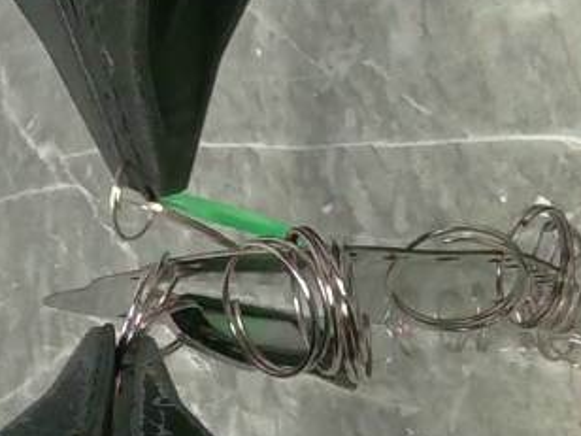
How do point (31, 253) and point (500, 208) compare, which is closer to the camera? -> Point (500, 208).
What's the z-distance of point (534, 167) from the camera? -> 31.6 cm.
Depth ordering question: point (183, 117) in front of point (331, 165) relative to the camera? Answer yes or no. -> Yes.
